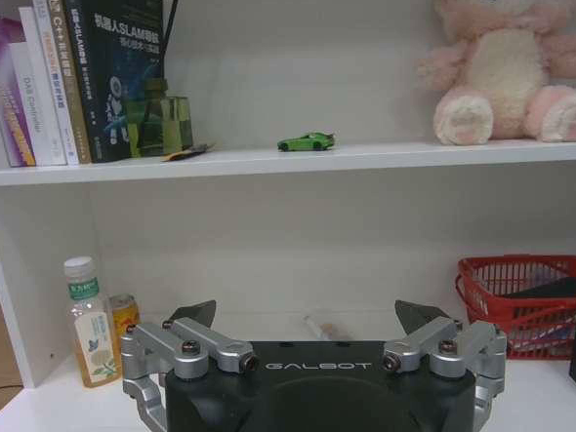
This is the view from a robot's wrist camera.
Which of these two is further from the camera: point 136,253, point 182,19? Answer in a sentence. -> Point 136,253 is farther.
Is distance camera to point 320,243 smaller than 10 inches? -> No
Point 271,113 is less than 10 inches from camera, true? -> No
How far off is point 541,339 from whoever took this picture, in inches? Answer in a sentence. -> The depth is 23.2 inches.
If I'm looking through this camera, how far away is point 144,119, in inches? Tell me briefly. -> Looks like 23.4 inches.
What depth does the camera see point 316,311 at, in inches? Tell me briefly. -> Roughly 30.7 inches.
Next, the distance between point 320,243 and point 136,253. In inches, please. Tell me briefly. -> 14.9 inches
